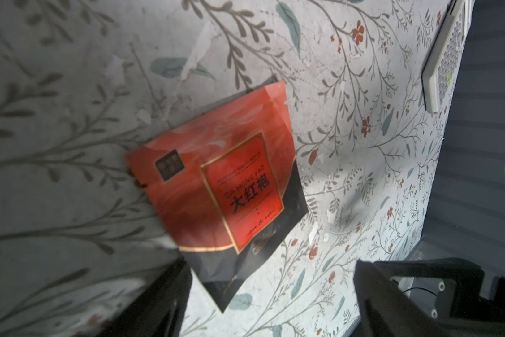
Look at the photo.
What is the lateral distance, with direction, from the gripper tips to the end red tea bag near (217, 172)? left by 2.4 centimeters
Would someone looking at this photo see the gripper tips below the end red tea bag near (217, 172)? yes
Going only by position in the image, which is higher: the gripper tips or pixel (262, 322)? the gripper tips
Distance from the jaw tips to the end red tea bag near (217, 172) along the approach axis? roughly 1.9 centimeters
